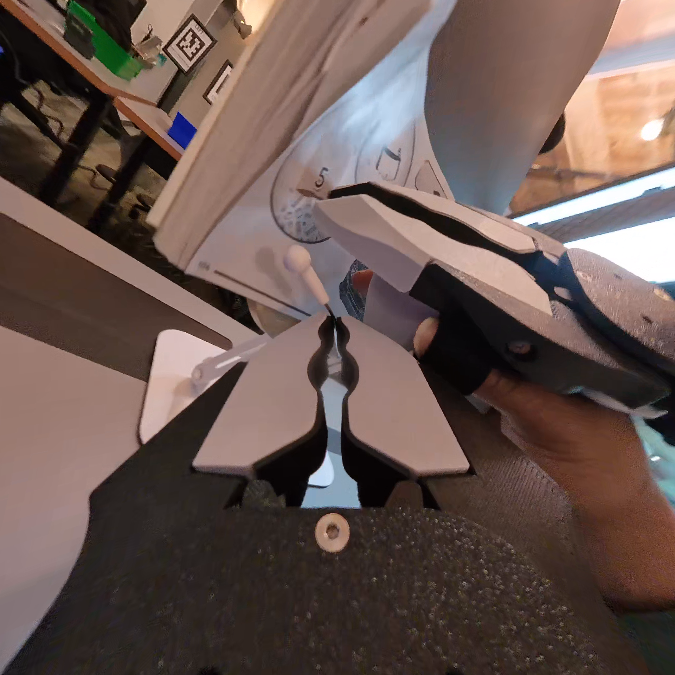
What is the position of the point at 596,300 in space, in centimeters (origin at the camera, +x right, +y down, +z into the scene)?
(8.6, -1.2, 9.4)

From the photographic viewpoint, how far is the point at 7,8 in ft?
2.771

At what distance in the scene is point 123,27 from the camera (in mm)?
1457

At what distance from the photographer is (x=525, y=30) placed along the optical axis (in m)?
0.201

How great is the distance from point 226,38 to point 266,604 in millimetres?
6504

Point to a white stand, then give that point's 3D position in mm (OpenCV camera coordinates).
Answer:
[164, 368], at (-165, 30, 271)

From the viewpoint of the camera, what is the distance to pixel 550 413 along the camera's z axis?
0.333 ft

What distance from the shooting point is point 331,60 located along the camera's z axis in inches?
3.42

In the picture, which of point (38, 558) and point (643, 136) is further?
point (643, 136)

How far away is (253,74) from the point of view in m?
0.085

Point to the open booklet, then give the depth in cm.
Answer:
(252,204), 10.2 cm

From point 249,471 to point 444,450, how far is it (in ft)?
0.148

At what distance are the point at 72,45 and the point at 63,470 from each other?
163.2 cm

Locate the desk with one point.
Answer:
(47, 420)

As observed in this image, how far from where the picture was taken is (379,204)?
106 millimetres

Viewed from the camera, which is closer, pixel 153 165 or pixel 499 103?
pixel 499 103

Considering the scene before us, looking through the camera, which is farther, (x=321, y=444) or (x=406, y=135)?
(x=406, y=135)

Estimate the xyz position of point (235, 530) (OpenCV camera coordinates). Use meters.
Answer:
(-0.018, 0.033, 0.049)

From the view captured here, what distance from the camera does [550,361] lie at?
3.17 inches

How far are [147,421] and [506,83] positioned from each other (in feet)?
1.235
